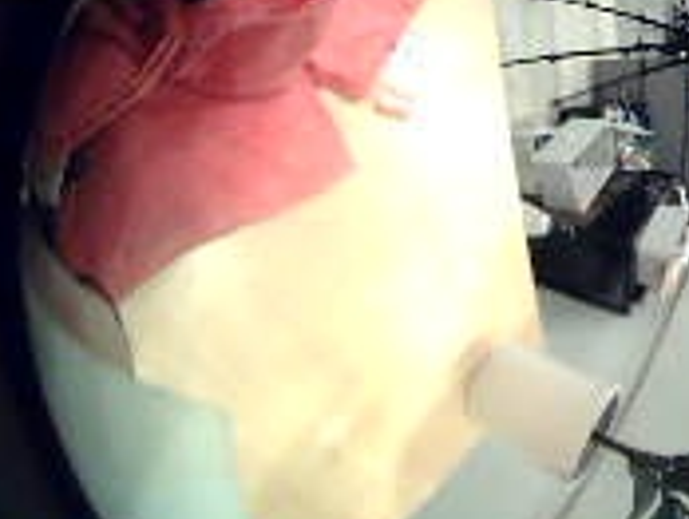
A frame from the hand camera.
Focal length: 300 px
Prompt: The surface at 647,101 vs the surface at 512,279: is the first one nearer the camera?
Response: no

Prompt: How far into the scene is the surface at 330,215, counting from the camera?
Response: about 0.310 m

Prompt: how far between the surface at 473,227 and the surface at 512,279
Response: about 0.136 m

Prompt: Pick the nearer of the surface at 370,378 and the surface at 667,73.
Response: the surface at 370,378

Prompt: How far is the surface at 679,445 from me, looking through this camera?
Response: about 0.416 m

